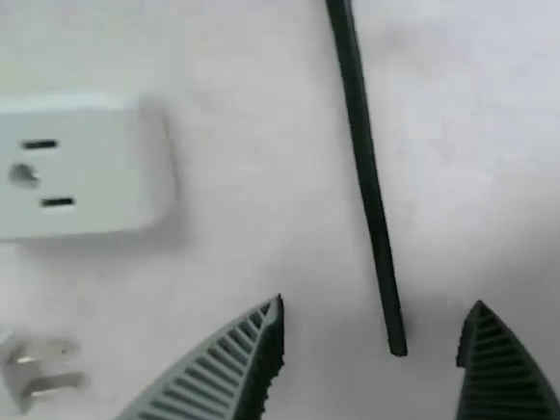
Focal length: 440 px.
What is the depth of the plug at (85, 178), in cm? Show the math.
Physical size ≈ 3.2 cm
Endpoints: (80, 95), (89, 233)
Apparent size = √((89 - 80)² + (233 - 95)²) = 138 px
Distance = focal length · physical size / apparent size = 440 · 3.2 / 138 = 10.2 cm
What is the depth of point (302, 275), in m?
0.110
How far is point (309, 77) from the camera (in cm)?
8.7
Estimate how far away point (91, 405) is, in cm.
13.6
